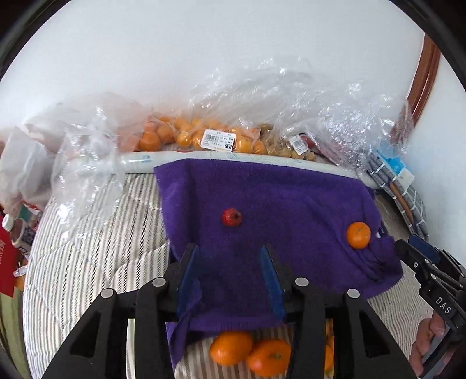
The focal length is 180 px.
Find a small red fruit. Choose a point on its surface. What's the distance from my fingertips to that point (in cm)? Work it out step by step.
Where the fingertips would meet: at (229, 249), depth ≈ 13.1 cm
Small red fruit: at (231, 217), depth ≈ 20.7 cm
Forward = object depth − fingertip depth = 20.7 − 13.1 = 7.6 cm
Right of the fingertips ≈ 0.2 cm
Down from the fingertips ≈ -1.7 cm
Distance = √(forward² + right² + down²) = √(7.6² + 0.2² + (-1.7)²) = 7.8 cm
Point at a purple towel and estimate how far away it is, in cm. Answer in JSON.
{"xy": [277, 198], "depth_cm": 25.7}
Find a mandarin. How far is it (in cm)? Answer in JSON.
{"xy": [358, 235], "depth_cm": 20.6}
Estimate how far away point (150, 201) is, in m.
0.232
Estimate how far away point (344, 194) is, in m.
0.279
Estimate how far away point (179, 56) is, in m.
0.243
